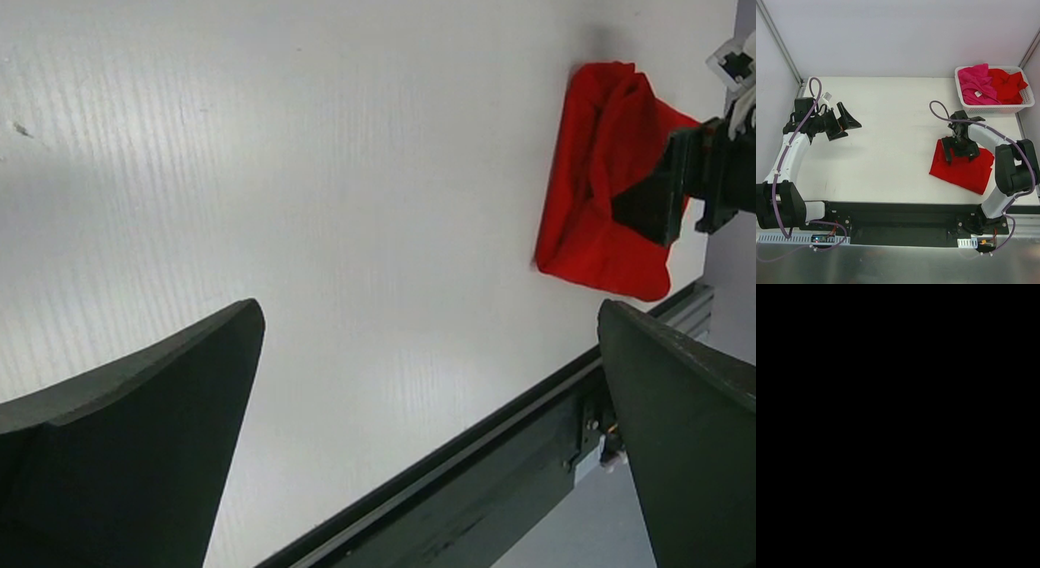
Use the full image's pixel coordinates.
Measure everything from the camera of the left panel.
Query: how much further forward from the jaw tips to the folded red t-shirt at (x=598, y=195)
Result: The folded red t-shirt at (x=598, y=195): 271 mm.
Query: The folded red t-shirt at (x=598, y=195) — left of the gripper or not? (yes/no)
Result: no
